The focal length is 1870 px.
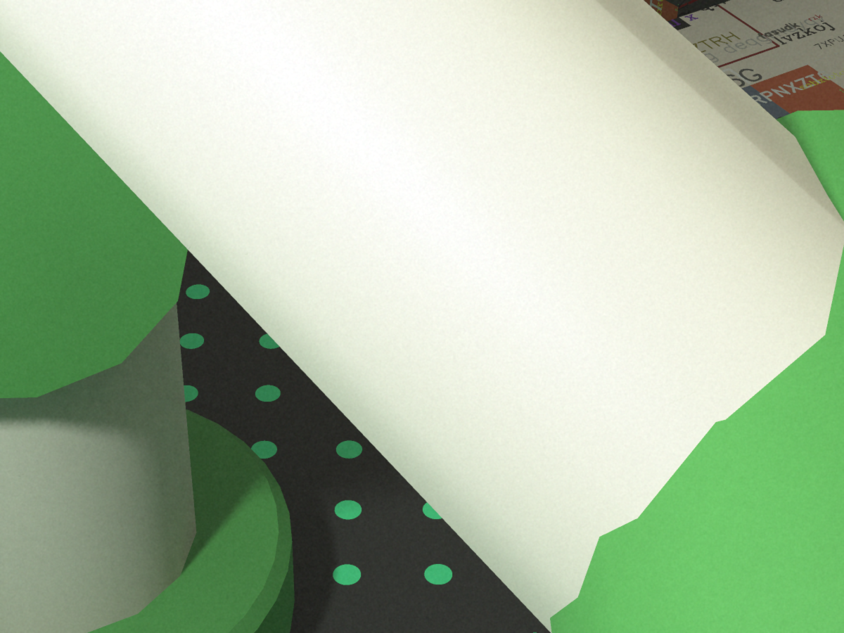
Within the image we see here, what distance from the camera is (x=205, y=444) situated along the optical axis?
61.1cm

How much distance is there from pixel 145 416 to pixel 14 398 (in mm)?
42

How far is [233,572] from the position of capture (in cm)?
56.7

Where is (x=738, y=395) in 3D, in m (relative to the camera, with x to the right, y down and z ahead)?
(0.044, 0.011, 0.258)

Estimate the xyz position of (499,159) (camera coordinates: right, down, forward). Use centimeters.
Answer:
(1.1, -2.3, 27.2)

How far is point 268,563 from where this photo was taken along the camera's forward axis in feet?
1.87

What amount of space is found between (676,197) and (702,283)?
0.01 meters

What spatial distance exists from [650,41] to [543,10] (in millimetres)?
18

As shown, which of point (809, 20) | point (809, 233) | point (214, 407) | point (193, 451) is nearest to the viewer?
point (809, 233)

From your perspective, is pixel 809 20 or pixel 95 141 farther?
pixel 809 20

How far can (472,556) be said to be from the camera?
2.039ft

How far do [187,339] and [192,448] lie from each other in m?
0.10

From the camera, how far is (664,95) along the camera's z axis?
0.28 metres

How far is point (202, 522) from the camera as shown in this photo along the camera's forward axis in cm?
58.3

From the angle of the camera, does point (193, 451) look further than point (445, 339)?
Yes

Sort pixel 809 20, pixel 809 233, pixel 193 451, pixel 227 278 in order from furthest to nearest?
pixel 809 20 → pixel 193 451 → pixel 227 278 → pixel 809 233

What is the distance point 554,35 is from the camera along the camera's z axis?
0.28 metres

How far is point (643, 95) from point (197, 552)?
32.8 cm

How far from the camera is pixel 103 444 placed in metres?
0.51

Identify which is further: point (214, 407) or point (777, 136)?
point (214, 407)

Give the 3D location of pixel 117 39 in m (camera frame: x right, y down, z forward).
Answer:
(-0.048, -0.044, 0.298)

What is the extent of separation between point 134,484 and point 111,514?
0.01 m

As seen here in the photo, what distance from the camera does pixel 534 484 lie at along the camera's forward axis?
0.27 meters
